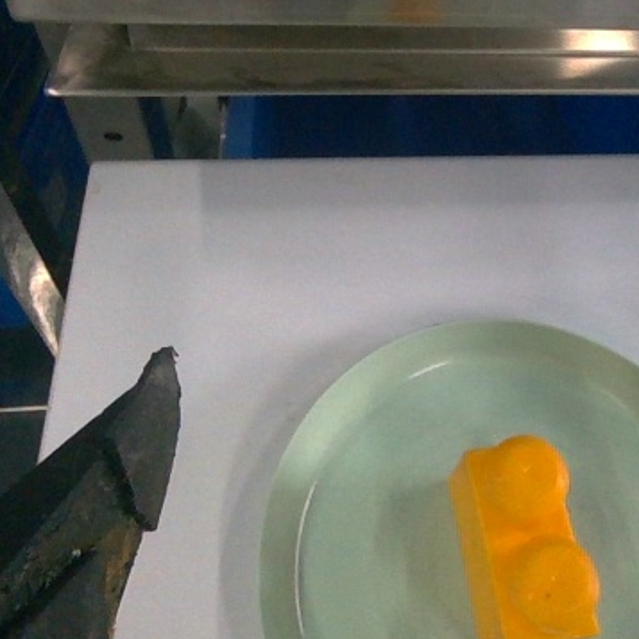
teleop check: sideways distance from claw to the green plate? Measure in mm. left 23
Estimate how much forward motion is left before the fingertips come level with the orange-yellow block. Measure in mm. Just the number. 55
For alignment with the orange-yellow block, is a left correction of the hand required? No
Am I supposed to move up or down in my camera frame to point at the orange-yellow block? down
